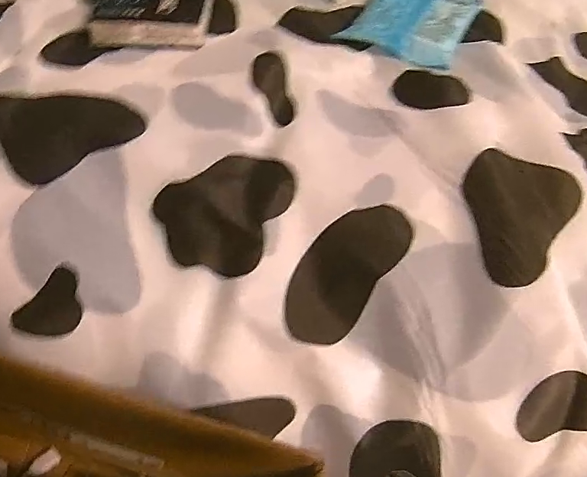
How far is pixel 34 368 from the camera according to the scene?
0.679 ft

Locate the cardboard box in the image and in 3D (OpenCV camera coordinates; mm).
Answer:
(20, 418), at (-137, 89, 256)

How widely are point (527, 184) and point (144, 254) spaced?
21.0 cm

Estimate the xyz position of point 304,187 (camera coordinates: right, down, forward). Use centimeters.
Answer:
(0.6, -2.6, 29.3)

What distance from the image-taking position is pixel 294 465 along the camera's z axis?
20.5 centimetres

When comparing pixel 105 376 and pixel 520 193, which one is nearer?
pixel 105 376

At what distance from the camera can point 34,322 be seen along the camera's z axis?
0.260m

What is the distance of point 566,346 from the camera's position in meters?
0.259

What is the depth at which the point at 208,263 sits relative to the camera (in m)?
0.272

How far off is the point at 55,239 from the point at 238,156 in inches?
4.12

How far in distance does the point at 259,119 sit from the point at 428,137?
3.82 inches

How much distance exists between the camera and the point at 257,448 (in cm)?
20.3

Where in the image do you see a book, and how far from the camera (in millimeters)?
(154,9), 343 millimeters

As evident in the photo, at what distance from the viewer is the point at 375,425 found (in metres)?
0.257

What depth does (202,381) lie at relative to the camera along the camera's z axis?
0.849 feet

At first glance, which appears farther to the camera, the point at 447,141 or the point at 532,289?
the point at 447,141

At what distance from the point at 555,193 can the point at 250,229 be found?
175 millimetres

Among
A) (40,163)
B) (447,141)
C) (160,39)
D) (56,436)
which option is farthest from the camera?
(160,39)

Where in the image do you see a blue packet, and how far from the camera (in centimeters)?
(413,17), 38.6 centimeters

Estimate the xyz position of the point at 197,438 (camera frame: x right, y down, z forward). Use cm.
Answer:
(-3.6, 7.7, 21.1)
